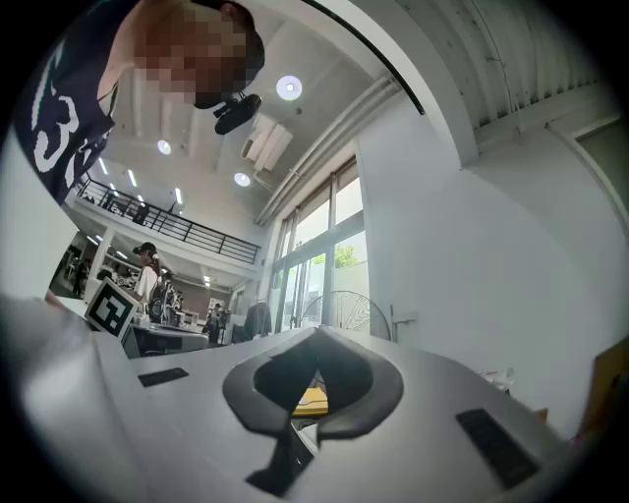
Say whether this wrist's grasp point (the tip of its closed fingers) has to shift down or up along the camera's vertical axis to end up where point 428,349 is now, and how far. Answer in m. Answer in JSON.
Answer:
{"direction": "down", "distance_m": 0.669}

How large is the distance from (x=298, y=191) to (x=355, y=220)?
2.68 m

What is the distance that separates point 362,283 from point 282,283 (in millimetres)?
2419

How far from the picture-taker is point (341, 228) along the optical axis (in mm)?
2599

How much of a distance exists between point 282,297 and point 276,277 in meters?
0.96

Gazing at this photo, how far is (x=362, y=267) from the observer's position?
206.7cm

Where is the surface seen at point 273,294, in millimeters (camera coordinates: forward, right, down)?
(4195, -1291, 1211)

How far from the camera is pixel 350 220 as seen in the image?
2.48 meters

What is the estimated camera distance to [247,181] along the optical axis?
14.708 ft

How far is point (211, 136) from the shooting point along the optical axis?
3.44m

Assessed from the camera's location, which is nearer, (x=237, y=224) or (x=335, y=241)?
(x=335, y=241)

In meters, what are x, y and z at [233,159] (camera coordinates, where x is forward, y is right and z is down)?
(4.203, -2.877, -3.194)

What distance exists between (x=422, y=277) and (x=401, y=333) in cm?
49.9

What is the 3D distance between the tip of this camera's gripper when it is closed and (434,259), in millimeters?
1365

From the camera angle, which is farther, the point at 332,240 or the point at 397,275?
the point at 332,240

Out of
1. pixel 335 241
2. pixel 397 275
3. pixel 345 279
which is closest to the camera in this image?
pixel 397 275

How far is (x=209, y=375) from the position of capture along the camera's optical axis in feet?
0.14

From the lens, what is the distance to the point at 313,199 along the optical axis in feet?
14.03

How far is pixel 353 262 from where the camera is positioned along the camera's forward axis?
7.325ft

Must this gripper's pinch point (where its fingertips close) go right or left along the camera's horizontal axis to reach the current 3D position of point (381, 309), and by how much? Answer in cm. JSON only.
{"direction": "right", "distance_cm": 60.1}

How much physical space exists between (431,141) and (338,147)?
239.1 cm

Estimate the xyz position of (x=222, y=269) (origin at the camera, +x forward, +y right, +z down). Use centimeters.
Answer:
(464.5, -329.7, 57.8)

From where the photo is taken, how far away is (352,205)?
8.836ft

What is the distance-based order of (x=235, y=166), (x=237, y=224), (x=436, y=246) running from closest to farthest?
(x=436, y=246) → (x=235, y=166) → (x=237, y=224)

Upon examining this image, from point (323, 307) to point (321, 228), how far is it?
1729 millimetres

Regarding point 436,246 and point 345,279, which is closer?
point 436,246

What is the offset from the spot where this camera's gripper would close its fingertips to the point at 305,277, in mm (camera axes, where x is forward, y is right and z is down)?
(3103, -266, 482)
